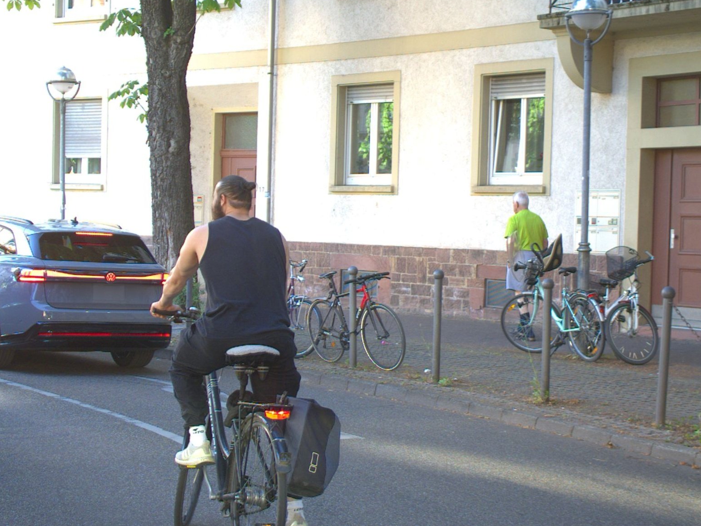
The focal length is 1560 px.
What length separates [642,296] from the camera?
15935mm

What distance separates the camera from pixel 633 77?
774 inches

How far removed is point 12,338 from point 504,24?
926cm

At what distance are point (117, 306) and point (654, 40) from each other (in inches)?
315

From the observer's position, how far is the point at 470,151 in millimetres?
22024

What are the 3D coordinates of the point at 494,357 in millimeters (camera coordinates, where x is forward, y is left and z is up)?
(16694, -1543, -1001)

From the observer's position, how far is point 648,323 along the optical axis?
620 inches

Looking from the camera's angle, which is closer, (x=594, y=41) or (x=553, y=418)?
(x=553, y=418)

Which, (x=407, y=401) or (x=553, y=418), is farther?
(x=407, y=401)

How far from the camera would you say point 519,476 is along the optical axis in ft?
32.3

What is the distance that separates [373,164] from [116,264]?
31.4 ft

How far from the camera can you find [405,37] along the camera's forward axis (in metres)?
23.0

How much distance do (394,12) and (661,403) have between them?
1150 cm

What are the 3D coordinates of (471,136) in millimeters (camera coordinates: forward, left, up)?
(22064, -1718, 1781)

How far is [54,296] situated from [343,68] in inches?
398

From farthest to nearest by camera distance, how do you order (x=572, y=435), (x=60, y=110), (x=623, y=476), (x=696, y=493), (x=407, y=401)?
(x=60, y=110) → (x=407, y=401) → (x=572, y=435) → (x=623, y=476) → (x=696, y=493)

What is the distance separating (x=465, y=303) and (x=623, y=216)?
10.3 feet

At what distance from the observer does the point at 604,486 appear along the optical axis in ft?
31.3

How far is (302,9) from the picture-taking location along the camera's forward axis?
24.7 metres

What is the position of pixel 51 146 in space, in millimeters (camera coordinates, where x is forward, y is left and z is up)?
(28613, 5525, 2135)

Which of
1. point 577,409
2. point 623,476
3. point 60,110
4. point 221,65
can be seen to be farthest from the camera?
point 60,110

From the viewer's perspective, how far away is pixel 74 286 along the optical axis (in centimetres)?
1504

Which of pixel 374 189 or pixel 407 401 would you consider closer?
pixel 407 401
